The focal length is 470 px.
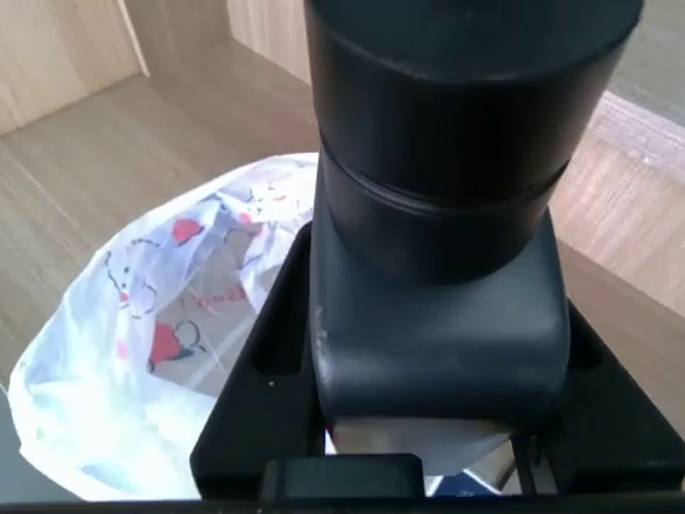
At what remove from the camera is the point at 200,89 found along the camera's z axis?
24.18 inches

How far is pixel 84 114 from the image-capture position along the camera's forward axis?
0.581m

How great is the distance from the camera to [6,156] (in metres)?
0.536

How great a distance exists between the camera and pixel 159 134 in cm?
56.5

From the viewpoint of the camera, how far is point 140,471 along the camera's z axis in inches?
11.04

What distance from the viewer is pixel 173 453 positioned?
291 mm

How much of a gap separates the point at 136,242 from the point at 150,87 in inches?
12.17

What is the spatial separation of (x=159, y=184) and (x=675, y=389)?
1.810 ft

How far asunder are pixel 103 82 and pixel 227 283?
1.203 feet

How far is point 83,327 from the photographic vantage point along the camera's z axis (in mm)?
352

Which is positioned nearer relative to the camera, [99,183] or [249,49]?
[99,183]

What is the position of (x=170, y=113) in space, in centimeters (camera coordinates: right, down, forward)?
(-21.3, -17.9, 58.6)

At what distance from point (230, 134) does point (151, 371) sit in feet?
0.978

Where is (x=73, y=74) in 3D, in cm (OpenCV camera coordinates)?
(-33.6, -22.8, 59.2)

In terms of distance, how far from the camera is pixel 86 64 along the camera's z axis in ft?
1.953

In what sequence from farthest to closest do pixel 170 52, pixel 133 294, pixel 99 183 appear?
pixel 170 52 > pixel 99 183 > pixel 133 294

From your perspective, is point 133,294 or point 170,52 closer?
point 133,294

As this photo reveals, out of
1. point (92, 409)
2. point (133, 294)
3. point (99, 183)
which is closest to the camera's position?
point (92, 409)

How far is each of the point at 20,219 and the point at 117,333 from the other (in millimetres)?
220

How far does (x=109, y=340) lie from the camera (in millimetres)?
356

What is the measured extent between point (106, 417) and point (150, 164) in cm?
32.4

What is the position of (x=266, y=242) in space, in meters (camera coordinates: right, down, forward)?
(-0.074, -0.015, 0.460)

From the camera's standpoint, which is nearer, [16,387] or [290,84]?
[16,387]
